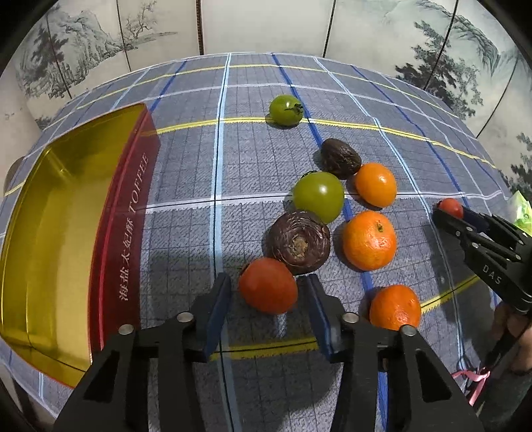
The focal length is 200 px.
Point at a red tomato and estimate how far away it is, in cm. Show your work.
Pixel: (268, 286)
Edge pixels: (256, 309), (282, 263)
Apparent size = sqrt((282 - 256)**2 + (309 - 263)**2) = 53 px
Real size ~ 2.8 cm
Distance from the camera = focal length * real size / apparent size = 200 * 2.8 / 53 = 10.6 cm
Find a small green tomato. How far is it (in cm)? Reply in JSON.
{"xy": [286, 110], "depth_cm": 18.2}
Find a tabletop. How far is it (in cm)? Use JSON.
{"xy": [186, 173], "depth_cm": 16.8}
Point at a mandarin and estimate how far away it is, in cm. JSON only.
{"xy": [395, 307], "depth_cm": 9.5}
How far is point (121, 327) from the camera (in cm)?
6.1
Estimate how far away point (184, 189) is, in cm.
16.0
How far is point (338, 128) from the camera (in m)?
0.215
